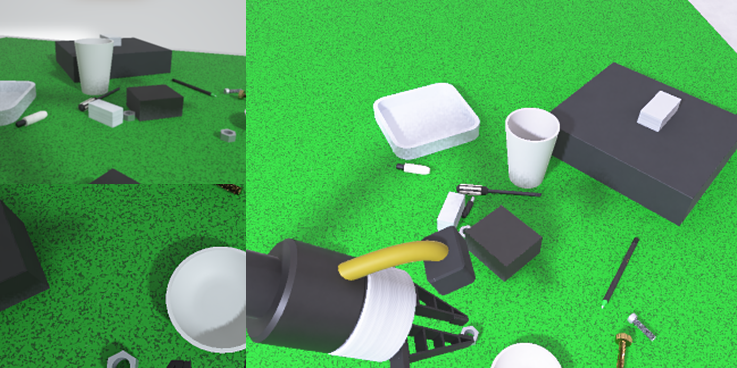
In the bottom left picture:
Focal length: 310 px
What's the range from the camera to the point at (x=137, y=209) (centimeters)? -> approximately 28.3 cm
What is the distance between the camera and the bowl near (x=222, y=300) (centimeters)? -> approximately 22.9 cm
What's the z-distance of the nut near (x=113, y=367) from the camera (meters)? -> approximately 0.227 m
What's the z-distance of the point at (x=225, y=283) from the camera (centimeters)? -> approximately 23.3 cm
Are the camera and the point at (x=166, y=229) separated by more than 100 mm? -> yes
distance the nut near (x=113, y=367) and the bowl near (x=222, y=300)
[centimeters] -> approximately 9.2 cm
